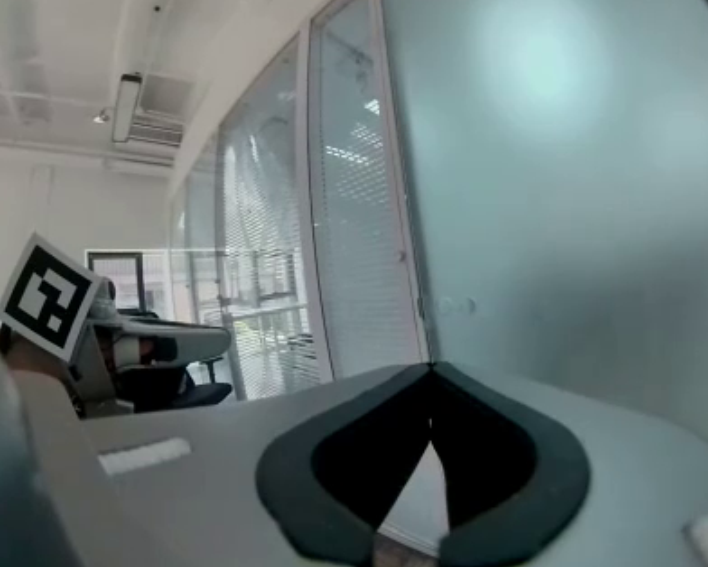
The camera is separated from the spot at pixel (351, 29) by seventy-six centimetres.
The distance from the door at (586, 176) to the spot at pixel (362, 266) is sixty-two centimetres.
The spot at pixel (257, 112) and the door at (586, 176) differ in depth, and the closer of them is the door at (586, 176).
